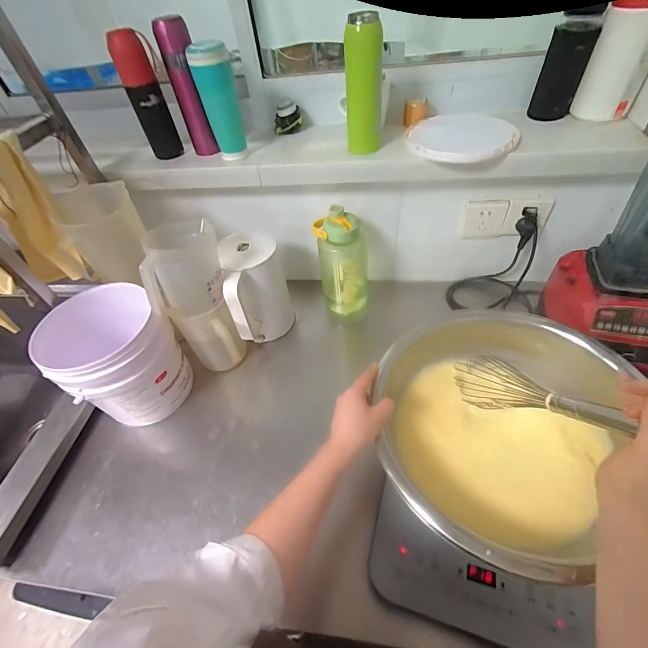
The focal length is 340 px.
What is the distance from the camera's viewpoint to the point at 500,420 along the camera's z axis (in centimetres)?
56.6

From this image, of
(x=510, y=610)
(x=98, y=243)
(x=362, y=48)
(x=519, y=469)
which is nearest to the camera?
(x=510, y=610)

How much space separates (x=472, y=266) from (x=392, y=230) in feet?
0.74

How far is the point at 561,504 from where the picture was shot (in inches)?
18.53

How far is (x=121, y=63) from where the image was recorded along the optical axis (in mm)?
660

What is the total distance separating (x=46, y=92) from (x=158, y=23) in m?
0.26

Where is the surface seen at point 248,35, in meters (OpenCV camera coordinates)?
(-0.161, -0.619, 0.724)

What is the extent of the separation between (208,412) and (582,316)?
0.75m

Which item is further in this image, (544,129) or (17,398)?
(17,398)

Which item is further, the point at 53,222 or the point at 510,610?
the point at 53,222

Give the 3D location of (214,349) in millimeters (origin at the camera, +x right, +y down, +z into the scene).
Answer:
(-241, 55, 741)

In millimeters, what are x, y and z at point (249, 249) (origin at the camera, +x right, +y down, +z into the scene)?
(-158, -158, 722)

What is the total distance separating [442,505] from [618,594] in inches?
10.32

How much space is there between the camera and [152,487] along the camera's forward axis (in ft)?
2.09

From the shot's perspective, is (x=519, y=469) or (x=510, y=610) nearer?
(x=510, y=610)

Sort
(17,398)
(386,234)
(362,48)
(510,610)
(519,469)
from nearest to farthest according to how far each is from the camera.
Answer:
(510,610), (519,469), (362,48), (386,234), (17,398)

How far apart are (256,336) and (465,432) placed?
0.49m

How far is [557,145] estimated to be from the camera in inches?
26.26

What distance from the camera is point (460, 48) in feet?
2.34

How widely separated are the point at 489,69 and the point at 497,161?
0.24 m

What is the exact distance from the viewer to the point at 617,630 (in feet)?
0.92

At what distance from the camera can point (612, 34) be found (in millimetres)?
597

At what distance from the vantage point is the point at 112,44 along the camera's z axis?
63.8cm
